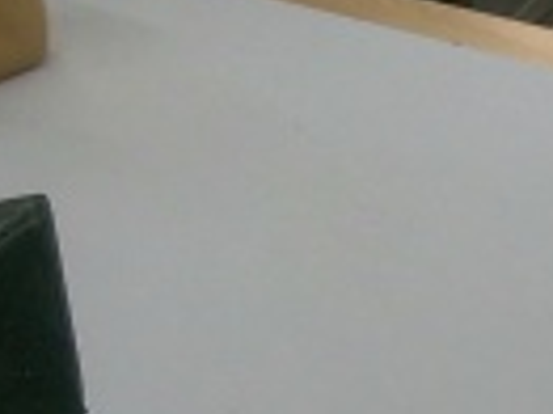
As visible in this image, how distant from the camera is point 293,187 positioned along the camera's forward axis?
1.171 feet

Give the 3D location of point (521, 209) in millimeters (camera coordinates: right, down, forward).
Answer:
(91, 1, 333)

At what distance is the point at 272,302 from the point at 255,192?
0.228 ft

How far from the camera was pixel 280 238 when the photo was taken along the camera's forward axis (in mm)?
329

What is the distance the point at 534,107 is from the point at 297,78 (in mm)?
113

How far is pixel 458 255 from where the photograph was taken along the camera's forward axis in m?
0.310

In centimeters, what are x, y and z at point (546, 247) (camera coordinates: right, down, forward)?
(9.4, 1.4, 31.1)

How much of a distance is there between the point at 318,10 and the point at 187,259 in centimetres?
29.5

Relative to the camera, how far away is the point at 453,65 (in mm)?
449

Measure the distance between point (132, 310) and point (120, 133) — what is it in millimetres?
124

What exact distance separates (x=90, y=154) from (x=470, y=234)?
0.160 metres

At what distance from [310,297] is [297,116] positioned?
0.133 meters

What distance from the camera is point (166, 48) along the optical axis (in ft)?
1.587

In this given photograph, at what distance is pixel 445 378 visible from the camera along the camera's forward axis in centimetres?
25.9

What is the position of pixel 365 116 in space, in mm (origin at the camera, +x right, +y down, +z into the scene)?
(40, -40, 408)

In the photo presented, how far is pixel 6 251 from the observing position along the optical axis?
88 mm

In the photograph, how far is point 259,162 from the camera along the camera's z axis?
0.376 metres

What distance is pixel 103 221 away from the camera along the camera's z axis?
0.346 meters
